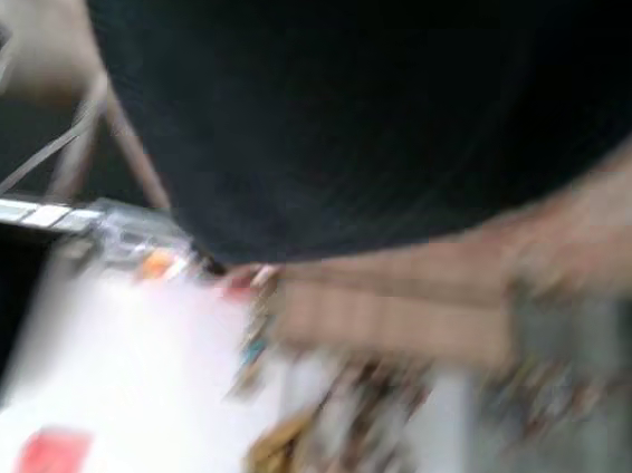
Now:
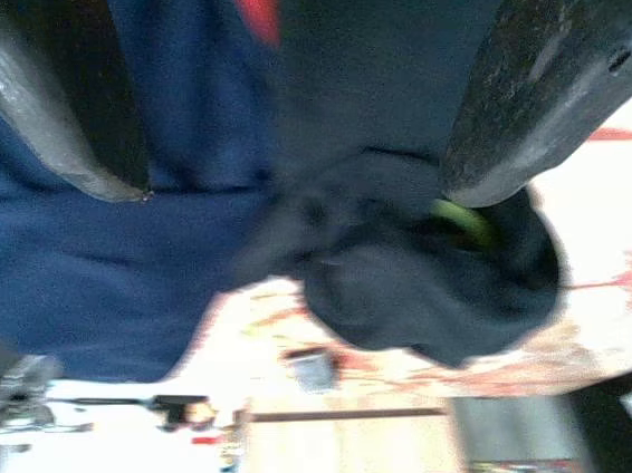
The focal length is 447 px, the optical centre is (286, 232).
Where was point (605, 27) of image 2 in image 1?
out of view
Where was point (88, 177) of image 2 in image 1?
moved
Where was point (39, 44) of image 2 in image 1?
moved
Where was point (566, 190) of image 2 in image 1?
out of view
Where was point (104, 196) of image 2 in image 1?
moved
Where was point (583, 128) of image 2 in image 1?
moved
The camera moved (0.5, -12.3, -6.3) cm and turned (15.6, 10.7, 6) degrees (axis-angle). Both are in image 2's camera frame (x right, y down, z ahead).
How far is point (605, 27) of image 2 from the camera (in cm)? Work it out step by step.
Same point in image 1: out of view, so can't triangulate
Depth ≈ 5.4 cm
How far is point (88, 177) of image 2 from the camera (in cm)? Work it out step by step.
Same point in image 1: it moved, so can't triangulate
Depth ≈ 7.6 cm
